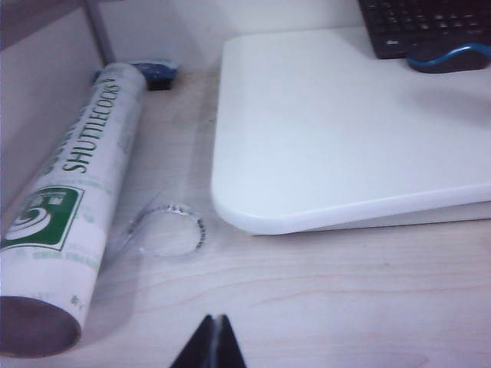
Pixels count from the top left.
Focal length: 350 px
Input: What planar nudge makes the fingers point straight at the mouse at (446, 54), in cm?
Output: right by 22.9 cm; up by 1.6 cm
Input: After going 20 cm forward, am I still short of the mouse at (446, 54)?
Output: yes
